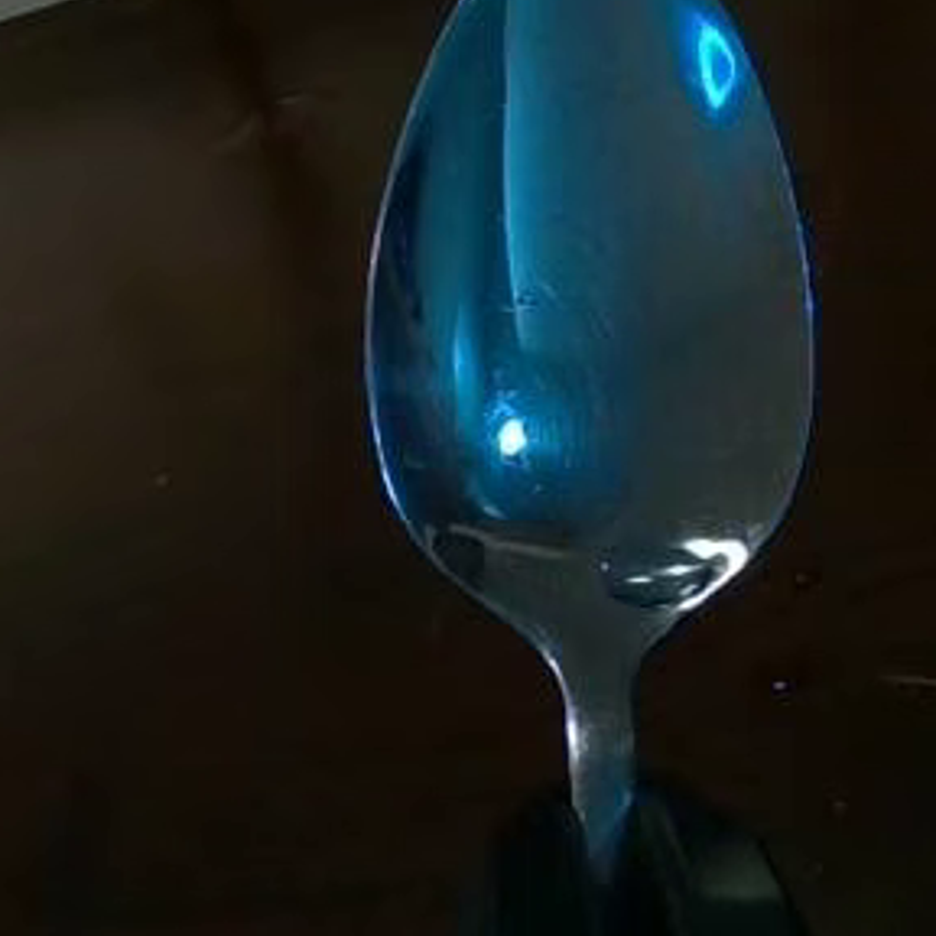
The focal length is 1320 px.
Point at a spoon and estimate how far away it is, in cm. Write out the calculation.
Position in the image: (593, 294)
Endpoints: (372, 394), (810, 394)
Size in pixels = 810 - 372 = 438 px
Physical size ~ 4.2 cm
Distance from the camera = focal length * physical size / size in pixels = 1320 * 4.2 / 438 = 12.7 cm
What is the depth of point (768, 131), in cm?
12.4
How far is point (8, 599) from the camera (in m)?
0.313
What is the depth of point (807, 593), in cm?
21.7
